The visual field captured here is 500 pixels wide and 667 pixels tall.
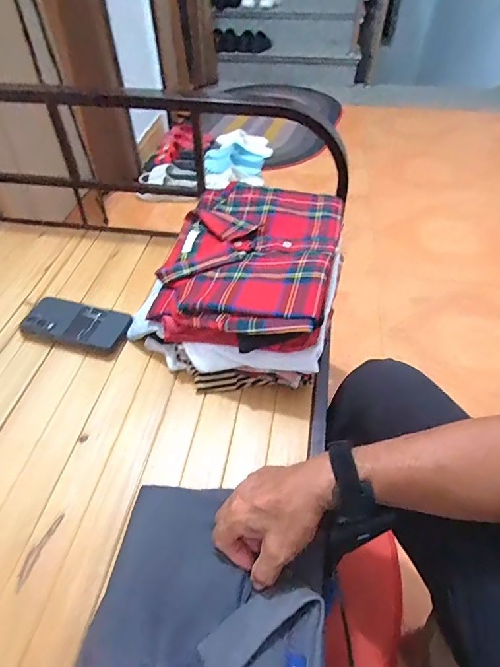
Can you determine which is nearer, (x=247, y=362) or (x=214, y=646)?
(x=214, y=646)

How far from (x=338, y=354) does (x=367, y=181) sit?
2.907ft

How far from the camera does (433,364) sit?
3.724ft

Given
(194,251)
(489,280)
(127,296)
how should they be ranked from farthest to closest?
(489,280), (127,296), (194,251)

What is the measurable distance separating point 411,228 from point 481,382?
602 millimetres

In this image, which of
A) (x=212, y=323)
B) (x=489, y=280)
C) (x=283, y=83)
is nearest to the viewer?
(x=212, y=323)

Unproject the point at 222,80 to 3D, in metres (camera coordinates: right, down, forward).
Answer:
(-0.159, -1.462, 2.355)

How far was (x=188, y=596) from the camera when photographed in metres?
0.40

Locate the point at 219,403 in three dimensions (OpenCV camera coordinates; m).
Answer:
(-0.042, 0.095, 0.554)

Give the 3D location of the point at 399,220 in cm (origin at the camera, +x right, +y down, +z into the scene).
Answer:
(53.3, -40.1, 144.9)

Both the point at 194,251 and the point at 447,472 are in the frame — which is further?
the point at 194,251

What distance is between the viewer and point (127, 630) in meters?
0.38

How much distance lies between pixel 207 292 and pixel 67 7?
3.674 ft

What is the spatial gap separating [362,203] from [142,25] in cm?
113.8

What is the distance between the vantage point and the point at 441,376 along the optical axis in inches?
44.05

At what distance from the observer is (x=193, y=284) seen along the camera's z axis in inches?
22.15

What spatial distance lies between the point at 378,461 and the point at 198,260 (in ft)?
1.23

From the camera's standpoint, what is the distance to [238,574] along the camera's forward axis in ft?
1.34

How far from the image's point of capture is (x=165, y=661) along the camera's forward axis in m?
0.36

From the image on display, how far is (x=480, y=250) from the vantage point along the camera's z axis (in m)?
1.38

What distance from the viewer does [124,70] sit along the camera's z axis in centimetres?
174.9

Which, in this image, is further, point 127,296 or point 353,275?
point 353,275

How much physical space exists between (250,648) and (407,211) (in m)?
1.46
